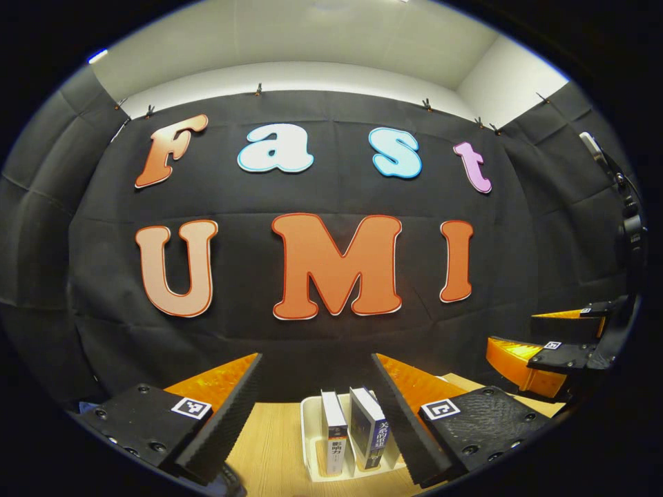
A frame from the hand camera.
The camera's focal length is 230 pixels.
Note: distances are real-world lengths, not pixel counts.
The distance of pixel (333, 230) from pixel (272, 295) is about 0.288 metres.
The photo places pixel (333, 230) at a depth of 0.663 metres.
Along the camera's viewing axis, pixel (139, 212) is 0.563 metres out.
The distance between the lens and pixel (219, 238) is 0.610 metres.
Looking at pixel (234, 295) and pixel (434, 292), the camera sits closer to pixel (234, 295).
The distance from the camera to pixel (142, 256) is 0.544 metres.
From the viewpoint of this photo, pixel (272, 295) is 0.623 metres away.
